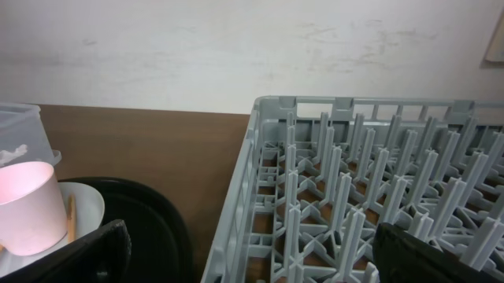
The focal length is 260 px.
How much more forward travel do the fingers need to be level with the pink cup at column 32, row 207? For the fingertips to be even with the pink cup at column 32, row 207, the arm must advance 13 cm.
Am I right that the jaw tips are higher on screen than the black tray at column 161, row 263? Yes.
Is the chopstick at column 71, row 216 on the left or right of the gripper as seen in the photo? Relative to the gripper, the chopstick at column 71, row 216 is on the left.
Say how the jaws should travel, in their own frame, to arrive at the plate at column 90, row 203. The TCP reaches the plate at column 90, row 203 after a tool-frame translation of 22 cm left, 15 cm down and 20 cm forward.
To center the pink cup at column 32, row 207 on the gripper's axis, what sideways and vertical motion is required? To center the pink cup at column 32, row 207 on the tool axis, the gripper moves 22 cm left and 9 cm down.
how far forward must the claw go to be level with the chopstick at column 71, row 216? The approach-axis offset between the TCP and the chopstick at column 71, row 216 is 18 cm.
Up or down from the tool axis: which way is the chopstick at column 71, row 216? In the gripper frame, the vertical direction toward the chopstick at column 71, row 216 is down.
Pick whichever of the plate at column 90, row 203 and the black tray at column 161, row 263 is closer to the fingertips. Of the plate at column 90, row 203 and the black tray at column 161, row 263, the fingers are closer to the black tray.
